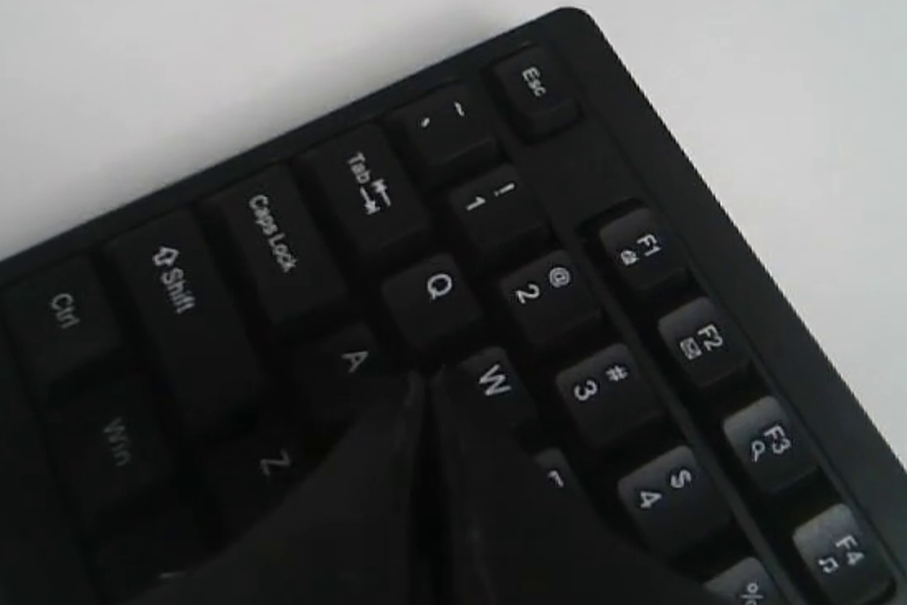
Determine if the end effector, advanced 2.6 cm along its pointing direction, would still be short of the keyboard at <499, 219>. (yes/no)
yes

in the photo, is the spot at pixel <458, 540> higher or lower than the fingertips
lower

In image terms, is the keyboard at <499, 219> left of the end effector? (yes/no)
no

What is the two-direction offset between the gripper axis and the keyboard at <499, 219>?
right 1.4 cm and up 2.6 cm

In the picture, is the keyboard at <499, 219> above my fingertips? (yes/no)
yes

